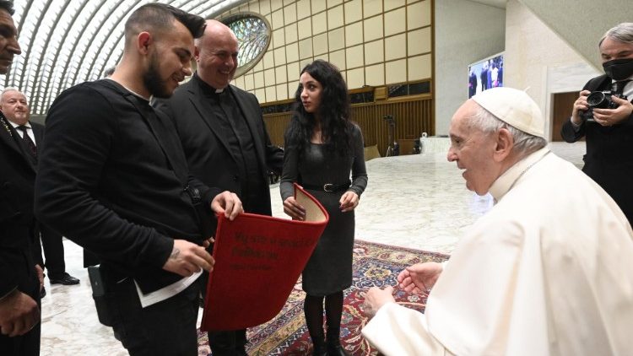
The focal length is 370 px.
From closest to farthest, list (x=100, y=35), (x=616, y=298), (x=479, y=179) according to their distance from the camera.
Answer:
(x=616, y=298) → (x=479, y=179) → (x=100, y=35)

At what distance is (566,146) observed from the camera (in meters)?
9.60

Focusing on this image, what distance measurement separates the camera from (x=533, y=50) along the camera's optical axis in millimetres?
9859

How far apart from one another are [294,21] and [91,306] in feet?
56.5

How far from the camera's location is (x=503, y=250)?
0.94 metres

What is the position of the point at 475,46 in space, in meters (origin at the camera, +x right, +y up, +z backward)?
(5.56, 4.58, -12.99)

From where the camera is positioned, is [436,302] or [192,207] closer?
[436,302]

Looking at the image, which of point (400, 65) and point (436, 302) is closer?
point (436, 302)

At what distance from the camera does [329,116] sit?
1.98 meters

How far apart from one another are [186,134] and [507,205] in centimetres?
133

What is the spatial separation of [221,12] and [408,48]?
41.5 feet

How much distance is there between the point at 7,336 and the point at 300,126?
1447mm

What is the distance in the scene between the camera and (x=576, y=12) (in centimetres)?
361

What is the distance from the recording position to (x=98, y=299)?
119 cm

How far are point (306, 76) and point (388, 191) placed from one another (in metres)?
4.87

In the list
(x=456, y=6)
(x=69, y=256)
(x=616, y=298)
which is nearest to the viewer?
(x=616, y=298)

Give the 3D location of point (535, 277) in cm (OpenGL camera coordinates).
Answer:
(51, -23, -87)

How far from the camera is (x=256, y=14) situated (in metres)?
19.5

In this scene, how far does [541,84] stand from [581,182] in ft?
34.5

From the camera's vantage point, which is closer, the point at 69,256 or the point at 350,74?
the point at 69,256

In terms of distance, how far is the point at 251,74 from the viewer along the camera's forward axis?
2053 cm

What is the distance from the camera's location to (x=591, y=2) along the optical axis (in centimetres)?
345

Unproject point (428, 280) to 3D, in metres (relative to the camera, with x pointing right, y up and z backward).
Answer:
(0.42, -0.38, -1.39)
